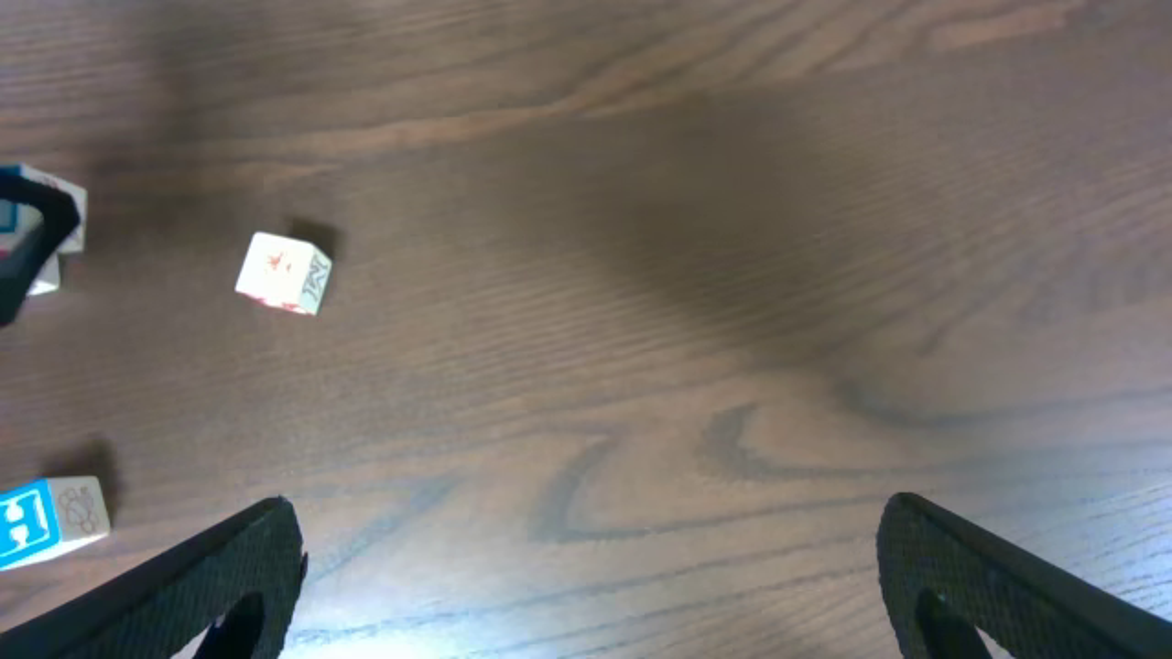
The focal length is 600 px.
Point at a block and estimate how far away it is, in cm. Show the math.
Location: (282, 280)
Endpoints: (275, 306), (294, 241)
Size in pixels = sqrt((294 - 275)^2 + (306 - 241)^2) = 68 px
Real size: about 3.3 cm
Depth = focal length * real size / size in pixels = 600 * 3.3 / 68 = 29.1 cm
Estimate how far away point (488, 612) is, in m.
0.287
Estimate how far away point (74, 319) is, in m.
0.301
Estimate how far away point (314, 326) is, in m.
0.309
